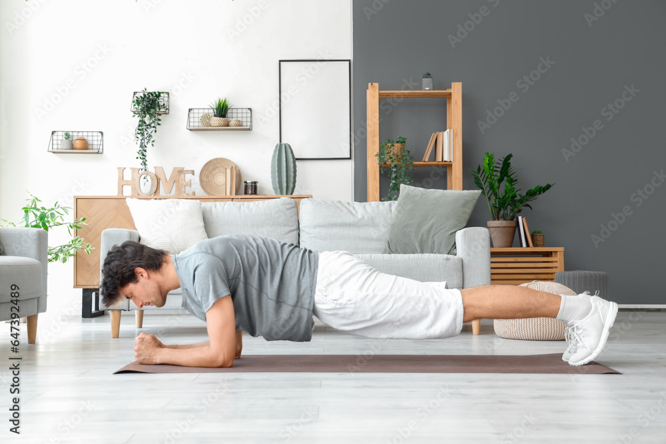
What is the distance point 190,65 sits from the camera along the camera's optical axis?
491cm

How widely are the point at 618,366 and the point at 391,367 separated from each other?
832 mm

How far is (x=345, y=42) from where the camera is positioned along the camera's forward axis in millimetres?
4914

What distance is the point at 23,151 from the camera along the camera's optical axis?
190 inches

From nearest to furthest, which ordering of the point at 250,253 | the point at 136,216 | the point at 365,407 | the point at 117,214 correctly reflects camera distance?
the point at 365,407, the point at 250,253, the point at 136,216, the point at 117,214

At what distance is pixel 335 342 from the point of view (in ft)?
9.40

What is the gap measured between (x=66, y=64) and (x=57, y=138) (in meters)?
0.64

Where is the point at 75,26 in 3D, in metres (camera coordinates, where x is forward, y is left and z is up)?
(4.92, 2.20, 1.68)

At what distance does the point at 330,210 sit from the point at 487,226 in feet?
5.36

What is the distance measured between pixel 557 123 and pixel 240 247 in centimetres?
365

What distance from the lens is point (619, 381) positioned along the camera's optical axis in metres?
1.82

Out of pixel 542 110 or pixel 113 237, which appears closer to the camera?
pixel 113 237

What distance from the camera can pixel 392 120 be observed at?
4.80 metres

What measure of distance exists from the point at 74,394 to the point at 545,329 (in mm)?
2149

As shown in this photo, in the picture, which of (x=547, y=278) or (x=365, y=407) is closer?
(x=365, y=407)

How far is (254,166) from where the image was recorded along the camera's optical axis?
4.91m

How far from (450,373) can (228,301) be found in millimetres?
803

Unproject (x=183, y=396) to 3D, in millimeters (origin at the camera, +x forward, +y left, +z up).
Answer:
(1636, 425, -496)

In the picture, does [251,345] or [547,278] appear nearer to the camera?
[251,345]

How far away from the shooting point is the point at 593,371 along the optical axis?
1977 millimetres

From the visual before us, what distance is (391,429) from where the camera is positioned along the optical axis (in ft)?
4.33

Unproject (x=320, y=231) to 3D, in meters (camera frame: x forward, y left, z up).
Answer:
(3.55, 0.08, -0.06)

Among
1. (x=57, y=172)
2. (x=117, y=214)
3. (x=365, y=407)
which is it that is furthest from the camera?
(x=57, y=172)
